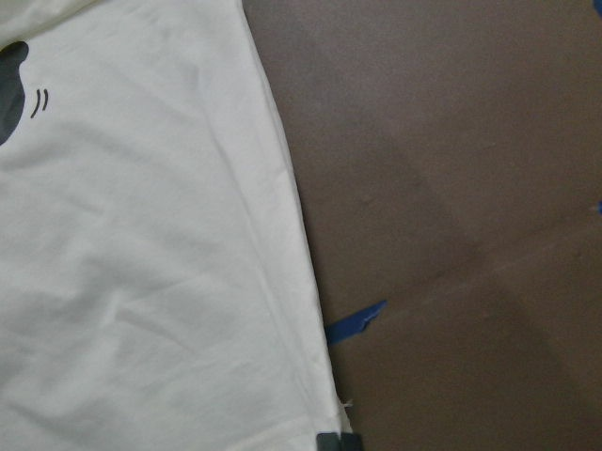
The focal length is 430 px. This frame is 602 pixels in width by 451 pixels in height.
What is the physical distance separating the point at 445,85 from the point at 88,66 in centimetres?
23.0

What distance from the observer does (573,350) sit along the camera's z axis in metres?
0.211

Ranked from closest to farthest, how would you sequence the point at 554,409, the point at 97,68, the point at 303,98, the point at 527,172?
the point at 554,409
the point at 527,172
the point at 303,98
the point at 97,68

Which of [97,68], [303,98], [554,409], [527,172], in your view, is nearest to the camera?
[554,409]

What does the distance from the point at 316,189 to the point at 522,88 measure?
0.125 meters

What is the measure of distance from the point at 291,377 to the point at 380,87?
0.555 ft

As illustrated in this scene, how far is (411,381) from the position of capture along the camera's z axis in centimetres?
22.2

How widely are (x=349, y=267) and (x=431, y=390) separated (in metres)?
0.074

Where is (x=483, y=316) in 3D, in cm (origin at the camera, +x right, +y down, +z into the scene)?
(9.2, 4.7, 22.1)

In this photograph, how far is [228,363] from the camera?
0.239m

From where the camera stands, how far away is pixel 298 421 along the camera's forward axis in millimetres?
225

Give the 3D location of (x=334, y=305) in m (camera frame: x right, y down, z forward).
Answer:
(0.017, 0.044, 0.236)

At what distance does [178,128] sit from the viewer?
0.270 meters

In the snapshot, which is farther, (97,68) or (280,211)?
(97,68)

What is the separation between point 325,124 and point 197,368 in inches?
6.20

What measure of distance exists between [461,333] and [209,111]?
0.192m

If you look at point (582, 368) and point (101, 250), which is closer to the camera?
point (582, 368)

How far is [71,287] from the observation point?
266 mm

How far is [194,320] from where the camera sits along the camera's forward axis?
0.246 meters

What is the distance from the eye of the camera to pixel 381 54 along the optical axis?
0.255 meters

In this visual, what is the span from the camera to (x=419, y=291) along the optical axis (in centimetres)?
22.9

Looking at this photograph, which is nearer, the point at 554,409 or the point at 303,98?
the point at 554,409

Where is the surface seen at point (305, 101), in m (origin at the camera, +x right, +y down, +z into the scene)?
(0.002, -0.073, 0.259)
